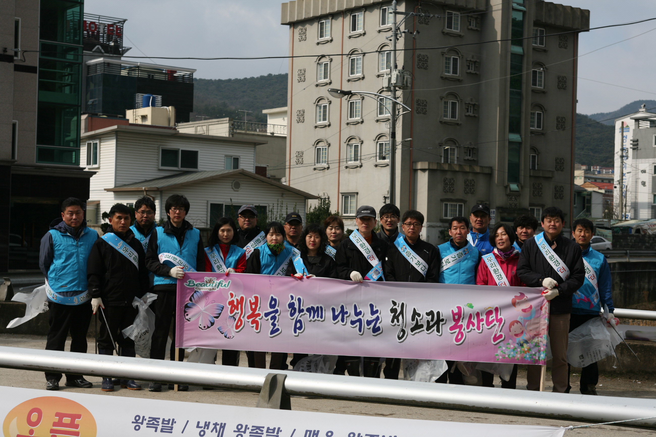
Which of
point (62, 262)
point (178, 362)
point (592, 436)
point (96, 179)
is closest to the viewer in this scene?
point (178, 362)

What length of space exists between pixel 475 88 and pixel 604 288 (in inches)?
1684

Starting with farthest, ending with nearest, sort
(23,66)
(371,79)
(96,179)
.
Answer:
(371,79) → (96,179) → (23,66)

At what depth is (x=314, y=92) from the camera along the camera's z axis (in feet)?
164

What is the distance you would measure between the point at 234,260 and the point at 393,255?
71.5 inches

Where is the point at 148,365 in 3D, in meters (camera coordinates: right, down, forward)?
(-0.84, 0.69, 3.06)

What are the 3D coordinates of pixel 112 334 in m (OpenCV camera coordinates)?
(-2.26, 1.22, 6.82)

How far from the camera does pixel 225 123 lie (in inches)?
2338

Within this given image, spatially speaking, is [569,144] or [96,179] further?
[569,144]

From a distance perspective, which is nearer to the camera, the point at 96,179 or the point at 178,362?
the point at 178,362

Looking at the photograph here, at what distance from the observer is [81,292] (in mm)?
6816

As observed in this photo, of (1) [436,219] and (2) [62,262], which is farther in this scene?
(1) [436,219]

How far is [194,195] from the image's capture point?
3656 centimetres

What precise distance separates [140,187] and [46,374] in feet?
99.0

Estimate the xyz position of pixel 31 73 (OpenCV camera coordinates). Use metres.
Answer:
(-12.13, -5.93, 26.64)

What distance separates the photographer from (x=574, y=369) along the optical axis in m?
8.50

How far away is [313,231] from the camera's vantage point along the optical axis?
707 centimetres

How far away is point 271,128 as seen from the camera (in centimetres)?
7125

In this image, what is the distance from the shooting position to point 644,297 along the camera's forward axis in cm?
2652

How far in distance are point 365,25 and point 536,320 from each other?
42.4 meters

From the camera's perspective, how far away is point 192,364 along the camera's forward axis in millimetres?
2975

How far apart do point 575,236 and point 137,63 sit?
252ft

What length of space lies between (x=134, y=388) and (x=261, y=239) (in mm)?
2156
